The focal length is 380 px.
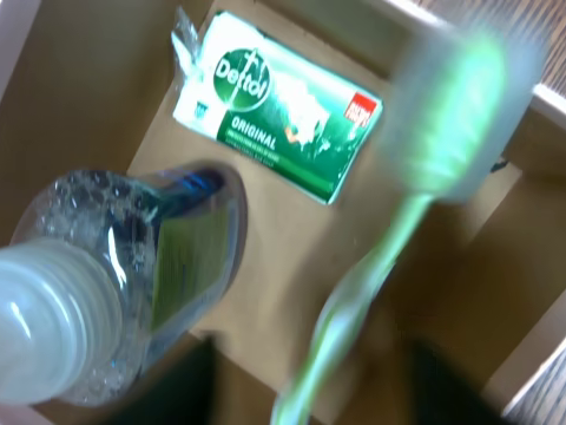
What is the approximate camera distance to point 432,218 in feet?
0.633

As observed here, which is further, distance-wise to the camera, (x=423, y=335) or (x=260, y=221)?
(x=260, y=221)

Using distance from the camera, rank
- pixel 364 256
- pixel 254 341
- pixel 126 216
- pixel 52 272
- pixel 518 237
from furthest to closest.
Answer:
pixel 254 341 > pixel 364 256 > pixel 518 237 > pixel 126 216 > pixel 52 272

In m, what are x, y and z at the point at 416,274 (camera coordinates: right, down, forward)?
(0.072, 0.033, 0.199)

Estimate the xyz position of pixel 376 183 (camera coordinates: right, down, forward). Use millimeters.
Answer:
(49, -15, 198)

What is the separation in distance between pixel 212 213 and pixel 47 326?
81 millimetres

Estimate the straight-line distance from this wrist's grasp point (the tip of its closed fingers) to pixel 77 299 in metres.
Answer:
0.063

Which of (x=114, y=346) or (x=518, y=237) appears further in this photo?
(x=518, y=237)

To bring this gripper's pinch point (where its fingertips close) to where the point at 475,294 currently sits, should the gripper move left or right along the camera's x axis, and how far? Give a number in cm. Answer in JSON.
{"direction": "right", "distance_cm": 7.3}

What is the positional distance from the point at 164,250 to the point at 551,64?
192mm

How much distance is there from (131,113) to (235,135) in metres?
0.060

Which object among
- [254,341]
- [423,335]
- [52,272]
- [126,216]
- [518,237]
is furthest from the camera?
[254,341]

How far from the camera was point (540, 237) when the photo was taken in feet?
0.429

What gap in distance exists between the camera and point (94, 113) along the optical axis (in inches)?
6.98

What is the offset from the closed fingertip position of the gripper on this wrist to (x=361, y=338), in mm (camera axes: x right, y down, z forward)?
(37, 37, 117)

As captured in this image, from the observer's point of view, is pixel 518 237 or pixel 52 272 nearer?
pixel 52 272

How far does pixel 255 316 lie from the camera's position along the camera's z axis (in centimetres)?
22.6

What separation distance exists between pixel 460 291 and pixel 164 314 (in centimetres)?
12.8

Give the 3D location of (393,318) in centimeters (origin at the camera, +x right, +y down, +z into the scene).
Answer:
(6.1, 5.8, 20.6)

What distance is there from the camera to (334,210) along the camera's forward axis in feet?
0.675

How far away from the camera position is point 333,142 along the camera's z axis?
0.562ft

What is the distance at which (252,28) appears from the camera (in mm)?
171

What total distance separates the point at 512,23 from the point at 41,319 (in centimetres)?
21.8

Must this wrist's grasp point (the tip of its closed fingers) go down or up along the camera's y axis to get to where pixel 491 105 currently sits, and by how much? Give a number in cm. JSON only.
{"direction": "up", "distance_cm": 6.1}

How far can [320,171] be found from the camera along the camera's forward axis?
17.5cm

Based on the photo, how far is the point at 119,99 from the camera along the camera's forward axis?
18.6 centimetres

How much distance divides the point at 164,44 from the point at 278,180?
0.285ft
